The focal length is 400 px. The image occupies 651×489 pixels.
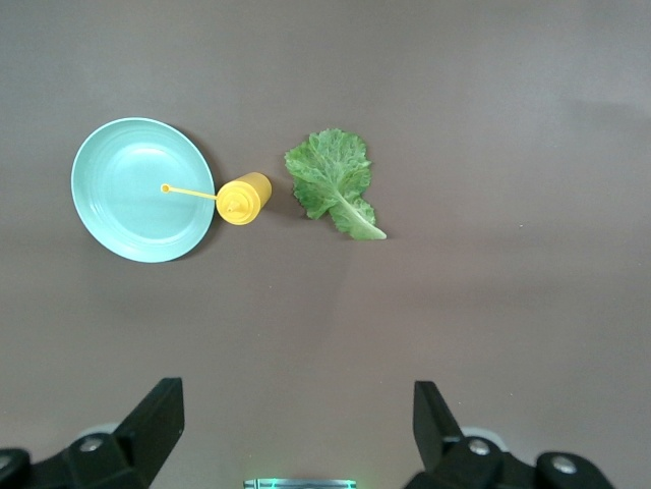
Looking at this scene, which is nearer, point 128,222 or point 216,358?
point 128,222

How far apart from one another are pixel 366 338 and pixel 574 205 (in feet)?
1.190

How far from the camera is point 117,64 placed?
52.3 centimetres

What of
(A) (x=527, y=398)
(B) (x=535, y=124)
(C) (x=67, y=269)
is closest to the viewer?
(B) (x=535, y=124)

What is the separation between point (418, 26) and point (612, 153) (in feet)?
1.061

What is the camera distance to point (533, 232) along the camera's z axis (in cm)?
57.4

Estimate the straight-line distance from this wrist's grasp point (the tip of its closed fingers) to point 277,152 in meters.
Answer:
0.436

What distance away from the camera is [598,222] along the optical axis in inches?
22.44

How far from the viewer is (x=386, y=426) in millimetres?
655

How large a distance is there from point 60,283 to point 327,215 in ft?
1.387

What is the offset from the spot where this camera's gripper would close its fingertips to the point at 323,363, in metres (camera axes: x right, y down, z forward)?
(0.004, 0.127, 0.464)

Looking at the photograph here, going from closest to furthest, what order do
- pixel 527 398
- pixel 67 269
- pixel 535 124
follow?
pixel 535 124, pixel 67 269, pixel 527 398

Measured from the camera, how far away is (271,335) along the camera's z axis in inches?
24.28

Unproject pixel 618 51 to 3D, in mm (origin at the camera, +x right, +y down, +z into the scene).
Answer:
(384, -257, 515)

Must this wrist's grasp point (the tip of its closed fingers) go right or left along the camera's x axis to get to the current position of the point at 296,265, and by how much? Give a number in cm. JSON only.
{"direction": "left", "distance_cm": 3.6}

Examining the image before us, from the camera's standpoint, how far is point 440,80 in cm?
52.6

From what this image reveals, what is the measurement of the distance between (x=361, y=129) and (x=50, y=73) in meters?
0.427

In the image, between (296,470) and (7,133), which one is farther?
(296,470)

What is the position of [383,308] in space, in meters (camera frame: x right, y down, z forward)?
(0.086, 0.095, 0.605)

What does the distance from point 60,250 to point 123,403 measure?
0.888 ft

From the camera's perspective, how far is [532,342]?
617 mm

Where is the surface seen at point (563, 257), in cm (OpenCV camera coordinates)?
(35.0, 1.6, 58.3)

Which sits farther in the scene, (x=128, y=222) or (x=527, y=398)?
(x=527, y=398)

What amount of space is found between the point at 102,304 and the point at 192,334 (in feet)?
0.481

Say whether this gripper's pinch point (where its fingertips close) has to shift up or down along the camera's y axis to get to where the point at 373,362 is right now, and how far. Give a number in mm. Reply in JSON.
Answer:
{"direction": "down", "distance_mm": 125}

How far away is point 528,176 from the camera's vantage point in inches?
21.85

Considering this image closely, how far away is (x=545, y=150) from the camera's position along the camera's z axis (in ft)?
1.792
